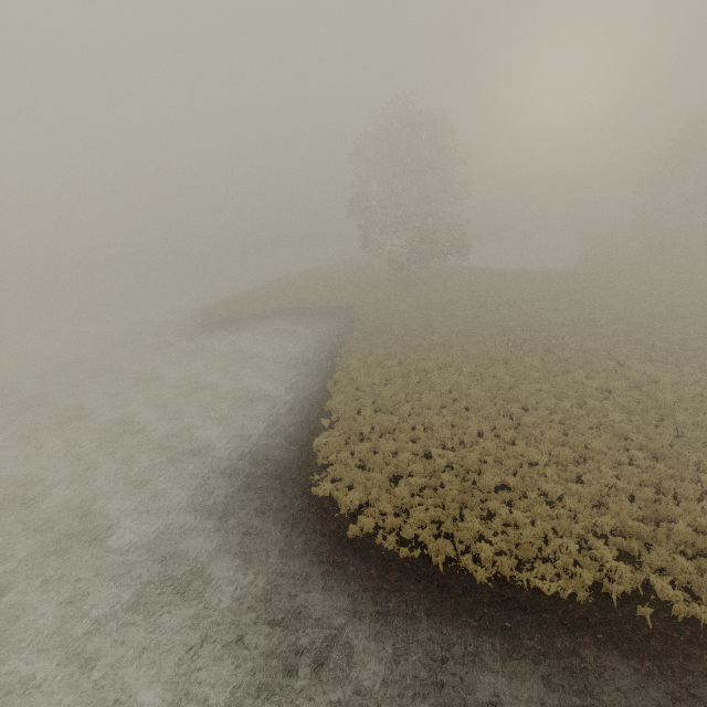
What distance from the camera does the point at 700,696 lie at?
7.65 meters

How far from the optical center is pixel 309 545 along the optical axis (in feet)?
39.5

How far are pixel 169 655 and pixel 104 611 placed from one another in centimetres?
301

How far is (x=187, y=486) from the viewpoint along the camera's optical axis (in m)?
15.4

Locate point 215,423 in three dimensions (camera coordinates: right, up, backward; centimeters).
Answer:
(-768, -392, -1973)

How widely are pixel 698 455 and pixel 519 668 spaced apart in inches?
429

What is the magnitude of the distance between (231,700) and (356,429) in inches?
392

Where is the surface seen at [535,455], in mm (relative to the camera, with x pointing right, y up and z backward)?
(7249, -4076, -14102)

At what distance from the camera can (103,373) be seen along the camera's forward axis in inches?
1104

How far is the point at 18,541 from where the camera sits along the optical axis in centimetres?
1384

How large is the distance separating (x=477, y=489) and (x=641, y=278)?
32471 millimetres

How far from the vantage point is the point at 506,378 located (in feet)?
64.2

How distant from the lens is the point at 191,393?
23406 mm

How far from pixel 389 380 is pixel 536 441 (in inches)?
336

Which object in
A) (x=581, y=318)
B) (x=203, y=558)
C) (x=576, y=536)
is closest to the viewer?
(x=576, y=536)

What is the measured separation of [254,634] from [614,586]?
9.83 m

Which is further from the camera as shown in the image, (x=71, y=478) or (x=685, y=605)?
(x=71, y=478)

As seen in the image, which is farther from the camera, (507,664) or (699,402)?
(699,402)

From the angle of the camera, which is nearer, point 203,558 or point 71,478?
point 203,558

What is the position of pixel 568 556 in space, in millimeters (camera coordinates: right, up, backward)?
(6320, -5963, -10398)

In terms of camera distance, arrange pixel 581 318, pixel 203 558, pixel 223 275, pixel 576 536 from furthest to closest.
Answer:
1. pixel 223 275
2. pixel 581 318
3. pixel 203 558
4. pixel 576 536

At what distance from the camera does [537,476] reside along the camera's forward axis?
498 inches
